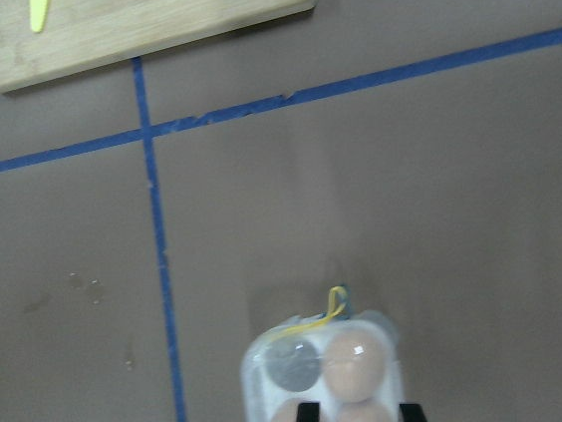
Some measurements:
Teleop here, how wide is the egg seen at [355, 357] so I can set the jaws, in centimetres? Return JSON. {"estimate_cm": 4}
